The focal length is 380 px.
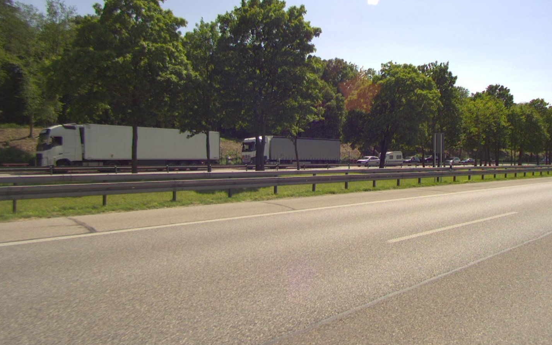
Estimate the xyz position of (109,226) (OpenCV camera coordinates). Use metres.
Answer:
(-3.47, 1.07, 8.33)

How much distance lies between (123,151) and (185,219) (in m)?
28.3

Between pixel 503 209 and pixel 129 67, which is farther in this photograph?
pixel 129 67

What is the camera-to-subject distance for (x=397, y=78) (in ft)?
108

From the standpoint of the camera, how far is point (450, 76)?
41541mm

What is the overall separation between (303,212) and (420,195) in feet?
20.7

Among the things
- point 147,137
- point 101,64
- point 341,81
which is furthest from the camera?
point 341,81

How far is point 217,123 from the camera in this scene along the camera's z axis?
2398 cm

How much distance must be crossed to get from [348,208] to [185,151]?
1206 inches

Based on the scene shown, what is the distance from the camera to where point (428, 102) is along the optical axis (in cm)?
3258

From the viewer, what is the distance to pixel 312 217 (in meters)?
9.29

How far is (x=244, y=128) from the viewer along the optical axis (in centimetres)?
2502

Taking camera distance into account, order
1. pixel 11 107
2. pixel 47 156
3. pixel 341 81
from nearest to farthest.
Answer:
pixel 47 156 → pixel 11 107 → pixel 341 81

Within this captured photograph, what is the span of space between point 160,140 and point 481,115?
1484 inches

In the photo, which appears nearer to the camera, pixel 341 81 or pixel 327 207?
pixel 327 207

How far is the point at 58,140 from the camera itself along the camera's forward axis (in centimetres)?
3366

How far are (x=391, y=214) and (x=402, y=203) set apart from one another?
245 centimetres

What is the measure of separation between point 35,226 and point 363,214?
7305mm

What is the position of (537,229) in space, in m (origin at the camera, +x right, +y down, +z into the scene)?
(5.38, 1.13, 7.61)

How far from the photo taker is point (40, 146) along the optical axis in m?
31.1

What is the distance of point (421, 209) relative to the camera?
35.2ft

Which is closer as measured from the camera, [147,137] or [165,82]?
[165,82]

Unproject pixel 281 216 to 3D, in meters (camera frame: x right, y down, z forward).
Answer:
(0.16, 1.02, 9.52)
